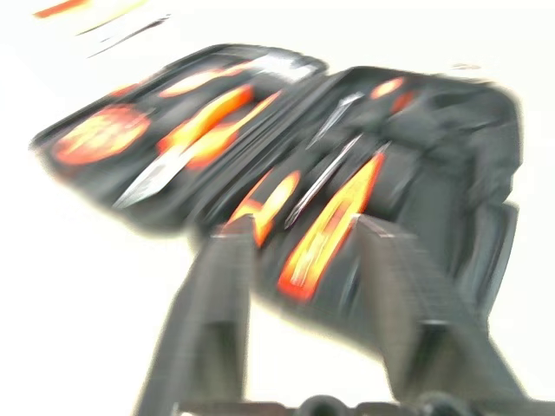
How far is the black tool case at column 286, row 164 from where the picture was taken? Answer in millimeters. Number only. 202
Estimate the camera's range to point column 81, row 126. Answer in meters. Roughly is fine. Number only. 0.22
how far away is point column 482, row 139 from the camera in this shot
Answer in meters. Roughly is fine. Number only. 0.22
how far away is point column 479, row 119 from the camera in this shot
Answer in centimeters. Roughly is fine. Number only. 25
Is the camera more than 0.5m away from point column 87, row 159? No.
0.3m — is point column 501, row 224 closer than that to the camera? Yes.
